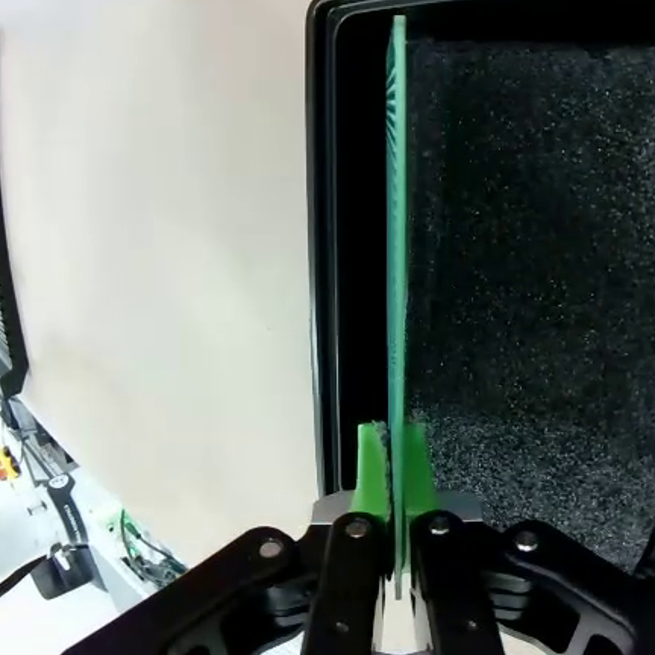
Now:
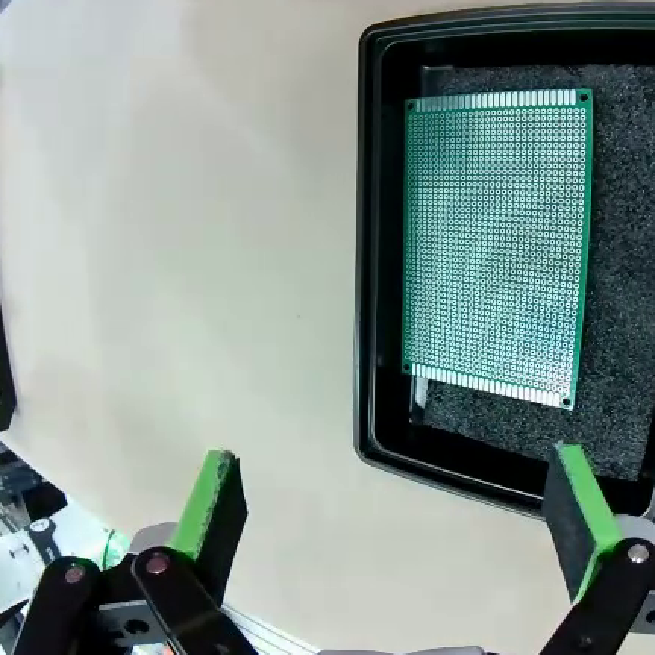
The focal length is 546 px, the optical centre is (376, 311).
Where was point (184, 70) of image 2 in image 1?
[152, 37]
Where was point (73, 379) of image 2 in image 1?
[73, 354]
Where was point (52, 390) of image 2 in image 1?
[57, 361]
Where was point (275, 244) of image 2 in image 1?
[241, 245]
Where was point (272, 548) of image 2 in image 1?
hidden
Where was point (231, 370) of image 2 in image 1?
[206, 374]
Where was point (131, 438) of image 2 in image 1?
[124, 422]
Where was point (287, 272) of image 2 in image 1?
[254, 278]
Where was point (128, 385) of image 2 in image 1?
[118, 370]
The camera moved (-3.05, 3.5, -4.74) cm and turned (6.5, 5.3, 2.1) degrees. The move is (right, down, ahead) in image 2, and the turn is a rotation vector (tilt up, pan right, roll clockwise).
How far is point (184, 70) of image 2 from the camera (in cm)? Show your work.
In image 1: (152, 37)
Lens distortion: too large to triangulate
Depth ≈ 30.4 cm
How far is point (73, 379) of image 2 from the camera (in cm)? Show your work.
In image 1: (73, 354)
Lens distortion: too large to triangulate
Depth ≈ 47.1 cm
